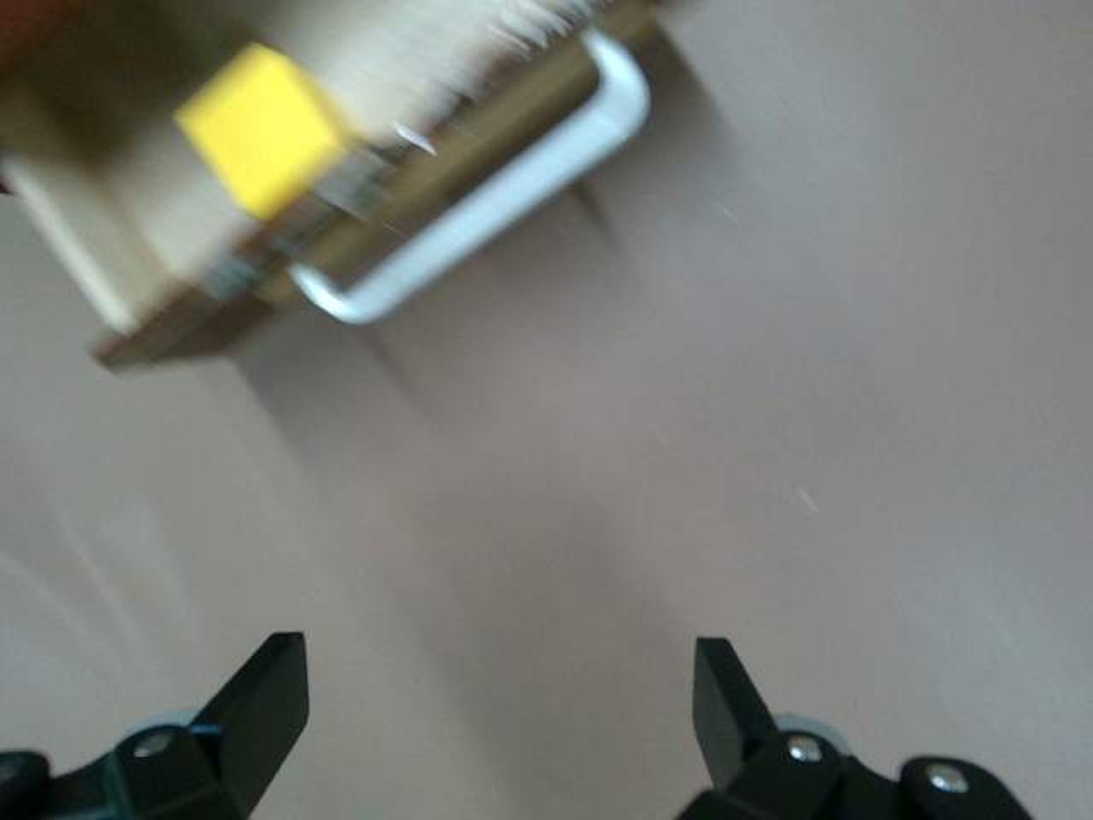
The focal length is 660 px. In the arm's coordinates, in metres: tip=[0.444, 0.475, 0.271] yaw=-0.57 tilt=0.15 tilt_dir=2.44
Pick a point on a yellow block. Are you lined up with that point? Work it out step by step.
Yellow block: pixel (267, 128)
Going straight down, the gripper lands at: (591, 461)
Gap right in the picture ~ -0.119 m
Gap up in the picture ~ 0.166 m
Picture right, in the arm's axes = (cos(yaw), sin(yaw)) = (cos(-0.57), sin(-0.57)) = (0.842, -0.540)
Picture up, in the arm's axes = (-sin(yaw), cos(yaw)) = (0.540, 0.842)
Move = gap right * picture right + gap up * picture up = -0.119 * (0.842, -0.540) + 0.166 * (0.540, 0.842) = (-0.011, 0.204) m
New position = tip + move = (0.444, 0.475) + (-0.011, 0.204) = (0.433, 0.679) m
Length of the move = sqrt((-0.011)**2 + 0.204**2) = 0.204 m
Lined up (within 0.02 m)? 0.204 >= 0.02, so no
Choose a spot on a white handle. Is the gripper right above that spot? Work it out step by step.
White handle: pixel (598, 128)
Going straight down, the gripper lands at: (591, 461)
Gap right in the picture ~ 0.014 m
Gap up in the picture ~ 0.168 m
Picture right, in the arm's axes = (cos(yaw), sin(yaw)) = (cos(-0.57), sin(-0.57)) = (0.842, -0.540)
Picture up, in the arm's axes = (-sin(yaw), cos(yaw)) = (0.540, 0.842)
Move = gap right * picture right + gap up * picture up = 0.014 * (0.842, -0.540) + 0.168 * (0.540, 0.842) = (0.103, 0.134) m
New position = tip + move = (0.444, 0.475) + (0.103, 0.134) = (0.547, 0.609) m
Length of the move = sqrt(0.103**2 + 0.134**2) = 0.169 m
Lined up (within 0.02 m)? 0.169 >= 0.02, so no
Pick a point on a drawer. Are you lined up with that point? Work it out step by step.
Drawer: pixel (130, 180)
Going straight down, the gripper lands at: (591, 461)
Gap right in the picture ~ -0.221 m
Gap up in the picture ~ 0.162 m
Picture right, in the arm's axes = (cos(yaw), sin(yaw)) = (cos(-0.57), sin(-0.57)) = (0.842, -0.540)
Picture up, in the arm's axes = (-sin(yaw), cos(yaw)) = (0.540, 0.842)
Move = gap right * picture right + gap up * picture up = -0.221 * (0.842, -0.540) + 0.162 * (0.540, 0.842) = (-0.099, 0.256) m
New position = tip + move = (0.444, 0.475) + (-0.099, 0.256) = (0.345, 0.731) m
Length of the move = sqrt((-0.099)**2 + 0.256**2) = 0.274 m
Lined up (within 0.02 m)? 0.274 >= 0.02, so no
